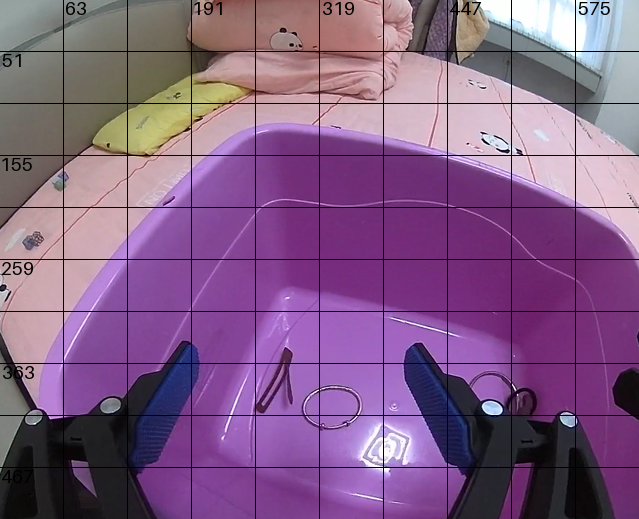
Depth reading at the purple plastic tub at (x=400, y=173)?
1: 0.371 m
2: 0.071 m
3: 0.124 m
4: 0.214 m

4

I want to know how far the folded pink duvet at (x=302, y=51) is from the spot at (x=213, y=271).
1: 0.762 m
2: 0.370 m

1

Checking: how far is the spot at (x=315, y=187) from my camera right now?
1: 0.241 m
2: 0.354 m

1

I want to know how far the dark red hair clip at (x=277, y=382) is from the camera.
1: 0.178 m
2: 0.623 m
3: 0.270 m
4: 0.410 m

3

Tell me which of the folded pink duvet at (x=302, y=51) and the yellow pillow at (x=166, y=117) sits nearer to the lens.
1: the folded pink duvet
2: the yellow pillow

2

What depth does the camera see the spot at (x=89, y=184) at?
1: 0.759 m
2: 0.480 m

2

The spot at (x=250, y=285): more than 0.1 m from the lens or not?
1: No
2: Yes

2

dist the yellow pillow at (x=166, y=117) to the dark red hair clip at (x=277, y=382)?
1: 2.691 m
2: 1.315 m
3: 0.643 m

3

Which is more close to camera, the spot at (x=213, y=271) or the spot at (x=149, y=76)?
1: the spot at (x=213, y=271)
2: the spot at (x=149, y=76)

1

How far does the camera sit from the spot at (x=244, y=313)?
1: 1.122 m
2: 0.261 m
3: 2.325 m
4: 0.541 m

2

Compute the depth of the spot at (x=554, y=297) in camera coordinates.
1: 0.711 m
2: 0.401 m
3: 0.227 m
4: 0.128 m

3

